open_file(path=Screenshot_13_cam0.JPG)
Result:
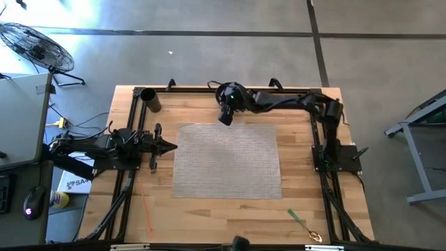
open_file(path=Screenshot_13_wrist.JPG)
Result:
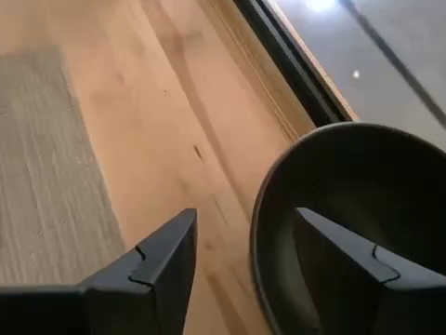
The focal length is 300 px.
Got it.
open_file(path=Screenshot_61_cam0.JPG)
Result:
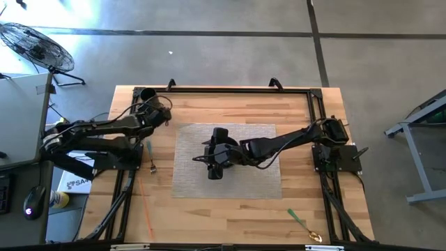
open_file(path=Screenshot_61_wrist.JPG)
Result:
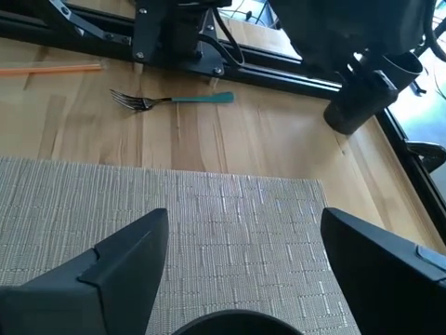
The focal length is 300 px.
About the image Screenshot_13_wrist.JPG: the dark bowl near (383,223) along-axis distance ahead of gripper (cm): 8.1
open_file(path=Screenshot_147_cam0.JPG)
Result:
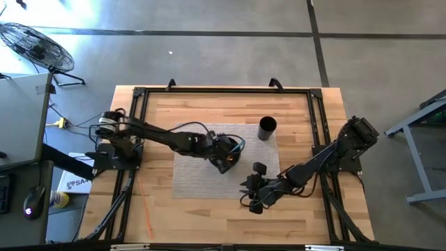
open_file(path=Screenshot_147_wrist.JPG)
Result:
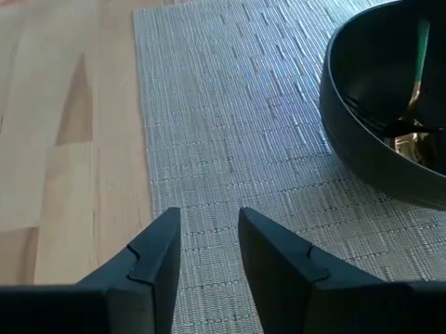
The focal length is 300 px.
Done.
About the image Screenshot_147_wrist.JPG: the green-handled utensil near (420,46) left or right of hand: right
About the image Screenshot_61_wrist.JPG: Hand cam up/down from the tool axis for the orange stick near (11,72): up
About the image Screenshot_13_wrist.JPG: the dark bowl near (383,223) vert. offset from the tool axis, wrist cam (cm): down by 5.0
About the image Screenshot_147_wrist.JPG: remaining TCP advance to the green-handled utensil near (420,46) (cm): 13.1
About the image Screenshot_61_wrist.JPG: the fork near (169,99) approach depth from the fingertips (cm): 30.6
